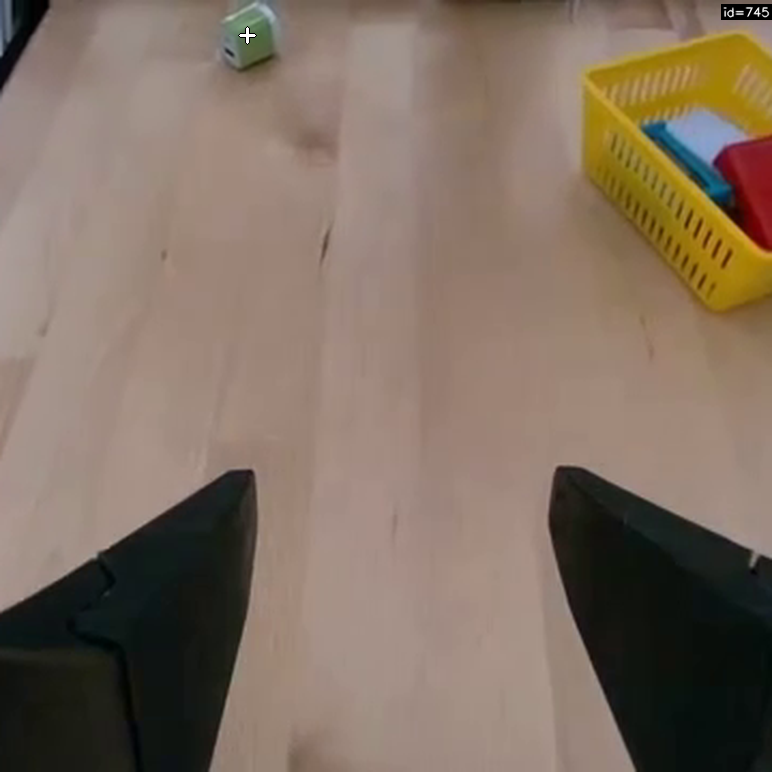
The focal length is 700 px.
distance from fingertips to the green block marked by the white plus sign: 44.1 cm.
